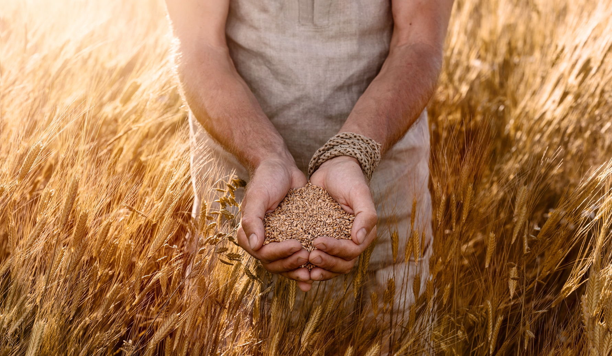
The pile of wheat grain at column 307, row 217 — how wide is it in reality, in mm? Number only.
108

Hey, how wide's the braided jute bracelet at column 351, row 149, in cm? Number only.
8.1

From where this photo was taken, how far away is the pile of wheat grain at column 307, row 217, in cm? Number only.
68.7

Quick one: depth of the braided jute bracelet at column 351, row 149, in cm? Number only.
68.9

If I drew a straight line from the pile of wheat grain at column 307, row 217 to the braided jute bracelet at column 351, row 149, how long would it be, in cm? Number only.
9.7

